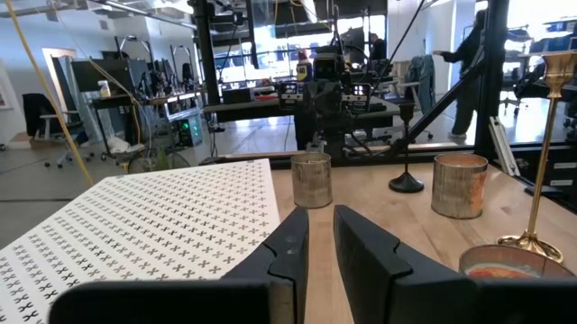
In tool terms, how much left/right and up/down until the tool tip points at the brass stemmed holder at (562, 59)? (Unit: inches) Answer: 10.4 inches to the right, 2.2 inches up
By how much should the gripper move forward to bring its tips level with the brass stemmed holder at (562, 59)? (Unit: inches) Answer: 8.5 inches
